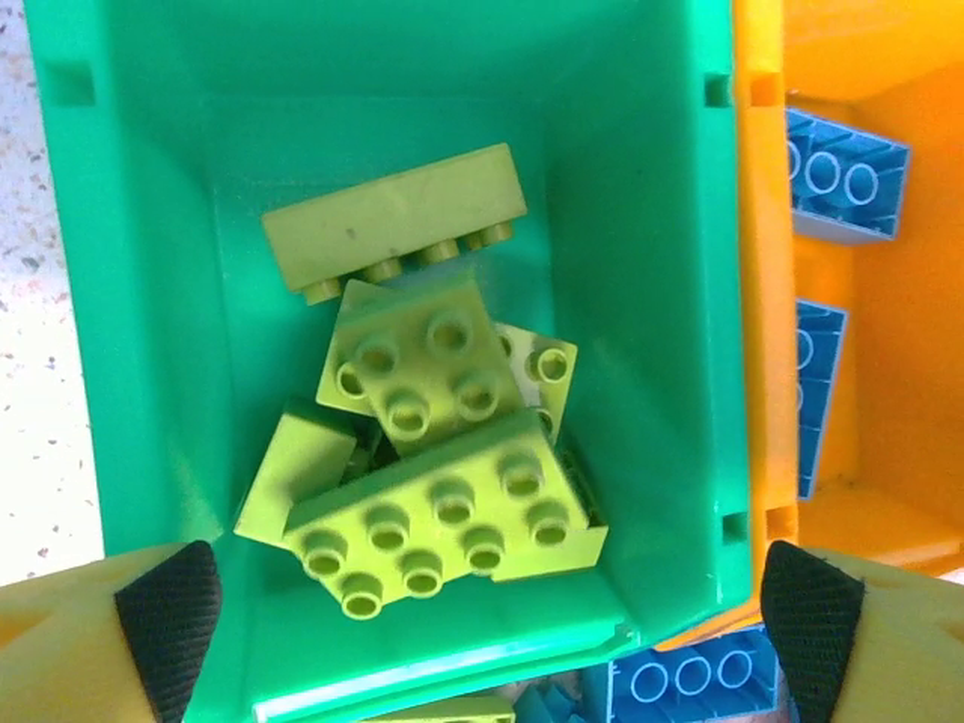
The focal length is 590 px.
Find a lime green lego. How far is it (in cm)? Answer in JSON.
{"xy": [336, 234], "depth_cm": 13.9}
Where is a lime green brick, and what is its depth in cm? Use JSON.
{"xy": [309, 451], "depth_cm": 14.2}
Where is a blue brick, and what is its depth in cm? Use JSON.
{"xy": [848, 172], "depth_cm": 18.7}
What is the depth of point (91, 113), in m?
0.087
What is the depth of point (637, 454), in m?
0.145
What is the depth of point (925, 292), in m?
0.192
